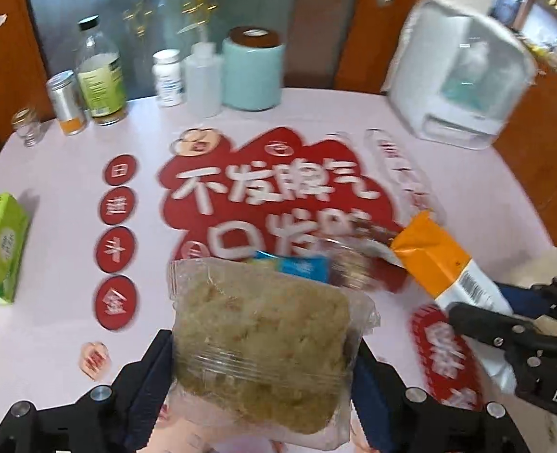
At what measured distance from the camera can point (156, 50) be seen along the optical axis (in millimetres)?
453

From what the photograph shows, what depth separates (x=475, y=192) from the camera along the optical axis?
0.49m

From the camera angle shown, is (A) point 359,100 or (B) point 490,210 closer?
(B) point 490,210

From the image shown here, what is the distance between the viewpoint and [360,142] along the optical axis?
49.6 centimetres

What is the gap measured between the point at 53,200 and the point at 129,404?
0.41 m

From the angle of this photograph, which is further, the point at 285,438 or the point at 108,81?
the point at 108,81

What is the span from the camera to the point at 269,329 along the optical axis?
0.09 metres

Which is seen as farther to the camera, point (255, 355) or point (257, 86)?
point (257, 86)

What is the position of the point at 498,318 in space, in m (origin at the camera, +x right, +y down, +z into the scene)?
(0.122, 0.045, 0.123)

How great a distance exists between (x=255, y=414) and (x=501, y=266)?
0.51 meters

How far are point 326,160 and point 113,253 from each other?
330 mm

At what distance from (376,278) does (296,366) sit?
0.927 ft

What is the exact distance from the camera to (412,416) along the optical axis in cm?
6.1

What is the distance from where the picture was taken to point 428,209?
0.43 meters

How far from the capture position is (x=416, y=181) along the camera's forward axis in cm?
46.4

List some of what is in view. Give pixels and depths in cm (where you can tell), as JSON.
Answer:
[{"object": "round printed table", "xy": [54, 334], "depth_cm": 23.9}, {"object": "teal canister", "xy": [251, 69], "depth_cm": 42.5}, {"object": "blue packet", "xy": [295, 266]}, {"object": "white appliance", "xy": [459, 79], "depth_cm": 44.2}]

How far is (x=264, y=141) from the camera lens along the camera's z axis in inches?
17.82

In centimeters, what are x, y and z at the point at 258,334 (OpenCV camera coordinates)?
(-0.6, 3.5, 9.3)
